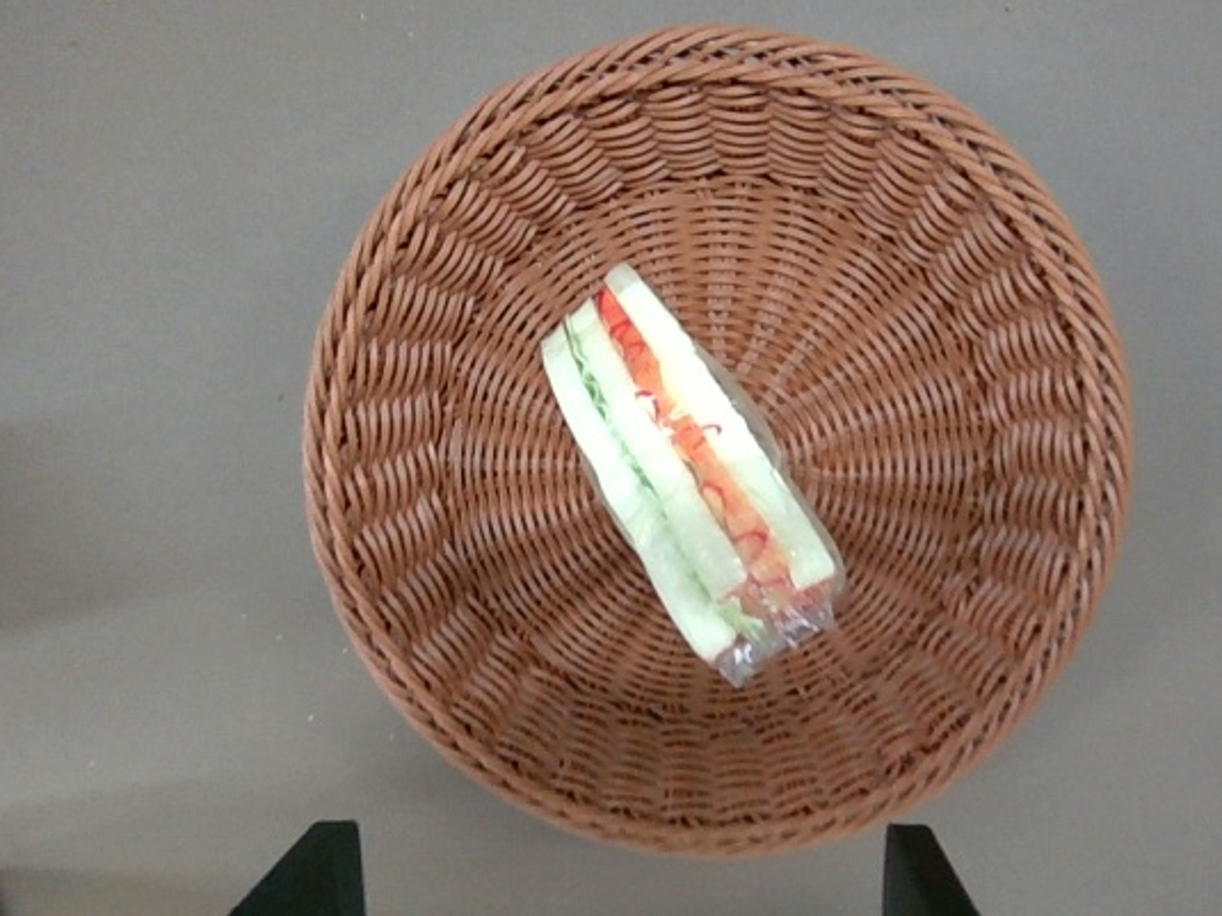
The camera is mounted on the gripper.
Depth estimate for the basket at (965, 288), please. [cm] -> Its depth is about 32.7 cm.
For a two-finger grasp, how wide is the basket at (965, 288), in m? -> Probably around 0.290 m.
